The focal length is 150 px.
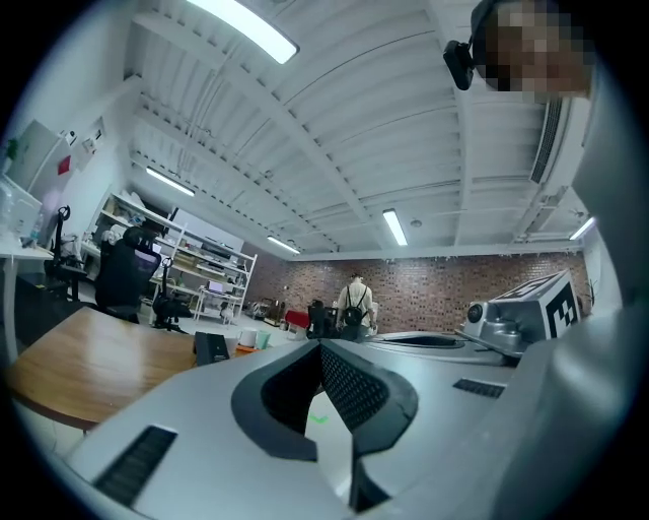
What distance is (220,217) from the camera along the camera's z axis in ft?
12.140

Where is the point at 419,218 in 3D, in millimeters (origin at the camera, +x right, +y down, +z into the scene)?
(1820, -745, 2641)

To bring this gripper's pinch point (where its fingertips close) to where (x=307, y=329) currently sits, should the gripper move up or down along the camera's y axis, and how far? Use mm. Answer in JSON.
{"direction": "down", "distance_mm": 1486}

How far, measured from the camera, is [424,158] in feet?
5.134

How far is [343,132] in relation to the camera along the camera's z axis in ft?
5.013

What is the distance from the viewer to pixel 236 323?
3512 millimetres

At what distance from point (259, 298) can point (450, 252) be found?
6.679 meters

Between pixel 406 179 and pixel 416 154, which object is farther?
pixel 406 179

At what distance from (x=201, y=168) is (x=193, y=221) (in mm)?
2746

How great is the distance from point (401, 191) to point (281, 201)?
232.3 centimetres

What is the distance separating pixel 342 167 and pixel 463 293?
10.464 ft

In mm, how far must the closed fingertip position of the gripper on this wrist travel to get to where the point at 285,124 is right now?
2017

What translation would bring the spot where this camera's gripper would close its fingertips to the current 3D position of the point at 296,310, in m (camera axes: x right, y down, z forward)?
(-0.904, 1.614, 4.523)

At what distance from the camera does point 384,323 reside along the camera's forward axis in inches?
120.58

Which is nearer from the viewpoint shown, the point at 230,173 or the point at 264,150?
the point at 264,150

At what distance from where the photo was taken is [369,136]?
150.6 cm

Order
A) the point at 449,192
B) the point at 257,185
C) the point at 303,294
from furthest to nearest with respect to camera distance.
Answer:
the point at 303,294, the point at 257,185, the point at 449,192

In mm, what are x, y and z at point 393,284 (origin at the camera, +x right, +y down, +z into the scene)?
(1572, 627, 3290)

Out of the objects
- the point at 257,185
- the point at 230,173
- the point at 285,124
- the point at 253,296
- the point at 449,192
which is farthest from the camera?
the point at 253,296

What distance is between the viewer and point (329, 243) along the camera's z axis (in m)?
4.386

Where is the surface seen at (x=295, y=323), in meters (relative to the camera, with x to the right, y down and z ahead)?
(-0.697, 1.565, 3.422)

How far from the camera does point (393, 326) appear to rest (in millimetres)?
2923

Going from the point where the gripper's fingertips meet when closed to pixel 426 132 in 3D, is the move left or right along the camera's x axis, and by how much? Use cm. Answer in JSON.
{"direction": "right", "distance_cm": 113.2}

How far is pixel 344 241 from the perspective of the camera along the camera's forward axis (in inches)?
168.69

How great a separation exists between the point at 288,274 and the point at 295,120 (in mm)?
4836

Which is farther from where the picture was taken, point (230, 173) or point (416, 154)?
point (230, 173)

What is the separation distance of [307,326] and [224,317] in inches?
79.83
